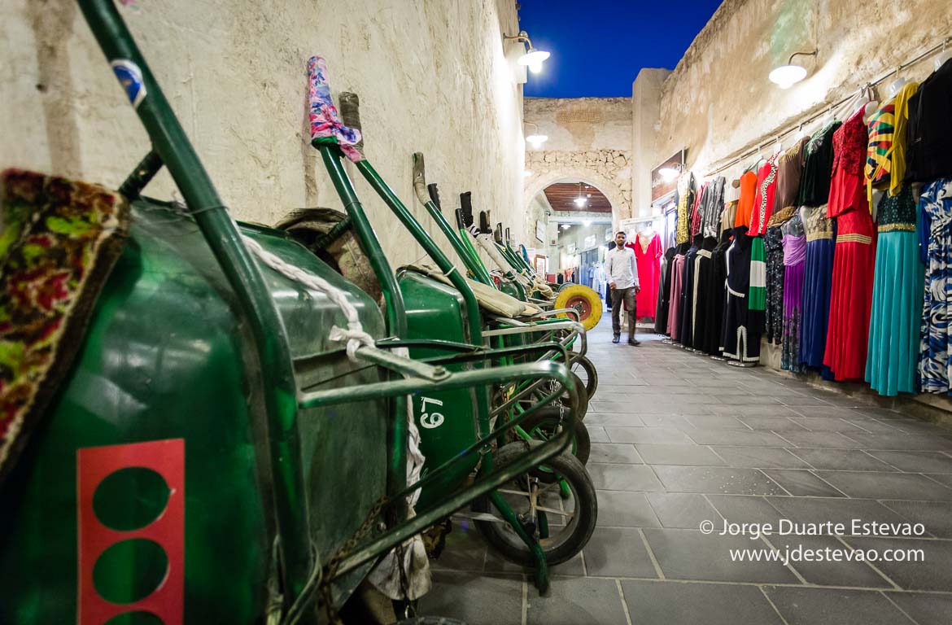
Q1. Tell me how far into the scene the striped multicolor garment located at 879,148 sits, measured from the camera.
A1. roughly 8.5 ft

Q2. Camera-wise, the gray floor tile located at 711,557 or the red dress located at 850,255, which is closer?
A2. the gray floor tile

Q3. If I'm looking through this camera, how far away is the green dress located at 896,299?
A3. roughly 8.3 ft

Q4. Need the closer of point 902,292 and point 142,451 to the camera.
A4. point 142,451

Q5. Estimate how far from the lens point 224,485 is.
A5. roughly 2.3 ft

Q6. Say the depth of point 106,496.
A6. roughly 2.2 ft

